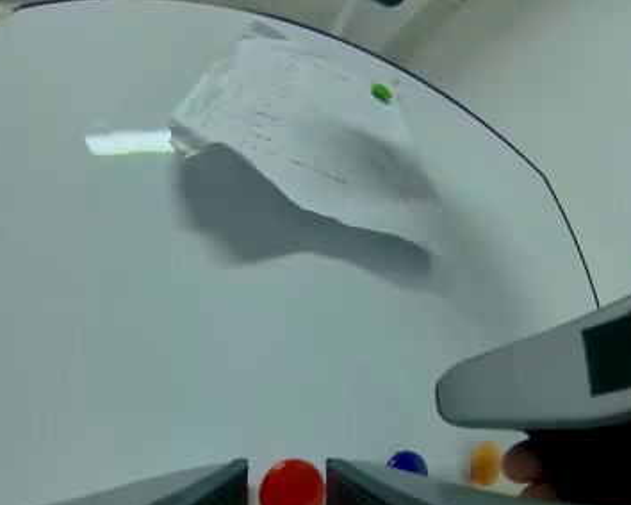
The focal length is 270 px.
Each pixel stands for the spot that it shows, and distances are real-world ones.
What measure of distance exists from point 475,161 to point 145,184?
0.448 metres

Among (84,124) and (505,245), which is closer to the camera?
(84,124)

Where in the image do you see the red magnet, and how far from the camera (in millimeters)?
[291, 491], 83 millimeters

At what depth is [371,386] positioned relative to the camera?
131 millimetres

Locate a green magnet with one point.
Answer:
[382, 91]

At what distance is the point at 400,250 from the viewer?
0.656ft

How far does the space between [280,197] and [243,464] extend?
15.7 cm

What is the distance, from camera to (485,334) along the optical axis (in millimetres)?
195

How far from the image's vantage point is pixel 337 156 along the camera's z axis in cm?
23.1

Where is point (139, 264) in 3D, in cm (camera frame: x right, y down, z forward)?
(-8.8, 0.2, 12.1)

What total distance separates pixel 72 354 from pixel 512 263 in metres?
0.389

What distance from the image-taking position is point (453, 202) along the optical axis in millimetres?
286

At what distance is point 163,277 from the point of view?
12.2 centimetres

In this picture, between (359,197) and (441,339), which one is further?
(359,197)

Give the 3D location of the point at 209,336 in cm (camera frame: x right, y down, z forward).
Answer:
(-4.9, 3.7, 11.4)

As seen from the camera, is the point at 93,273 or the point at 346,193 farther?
the point at 346,193

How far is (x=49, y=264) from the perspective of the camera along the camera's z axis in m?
0.101

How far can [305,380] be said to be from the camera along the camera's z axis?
0.119 metres

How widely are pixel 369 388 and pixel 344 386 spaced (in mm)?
16
